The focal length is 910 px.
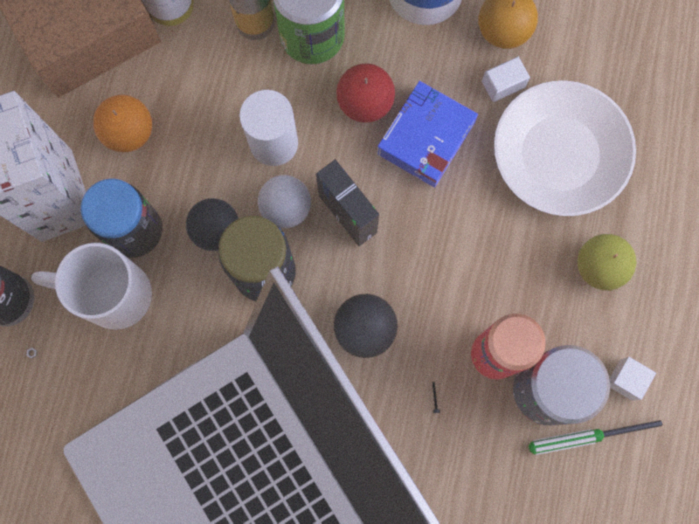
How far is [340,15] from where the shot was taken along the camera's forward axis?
0.955 metres

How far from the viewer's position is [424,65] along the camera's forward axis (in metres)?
1.033

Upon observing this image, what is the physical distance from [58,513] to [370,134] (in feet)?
1.718

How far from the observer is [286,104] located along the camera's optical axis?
36.63 inches

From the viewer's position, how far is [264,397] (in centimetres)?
94.9

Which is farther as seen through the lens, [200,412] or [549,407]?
[200,412]

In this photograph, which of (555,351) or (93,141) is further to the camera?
(93,141)

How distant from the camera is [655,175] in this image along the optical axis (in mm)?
1006

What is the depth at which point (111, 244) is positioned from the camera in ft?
3.013

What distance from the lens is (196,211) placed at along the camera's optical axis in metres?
0.947

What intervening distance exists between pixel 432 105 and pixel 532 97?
11.3 cm

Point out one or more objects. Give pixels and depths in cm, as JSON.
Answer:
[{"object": "ball", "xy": [365, 326], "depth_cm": 90.9}, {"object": "jar", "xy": [254, 254], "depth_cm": 86.1}, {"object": "plate", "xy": [564, 148], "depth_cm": 100.9}, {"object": "box", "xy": [37, 174], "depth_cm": 82.6}]

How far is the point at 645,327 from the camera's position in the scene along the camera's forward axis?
38.34 inches

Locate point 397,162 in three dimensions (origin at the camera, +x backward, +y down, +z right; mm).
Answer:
(-996, -110, 52)

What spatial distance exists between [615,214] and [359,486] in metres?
0.412

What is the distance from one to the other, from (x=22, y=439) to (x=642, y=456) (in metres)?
0.650

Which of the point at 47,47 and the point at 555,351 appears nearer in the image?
the point at 555,351

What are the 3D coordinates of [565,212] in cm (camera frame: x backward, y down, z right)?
(-97.3, -5.3, 23.2)
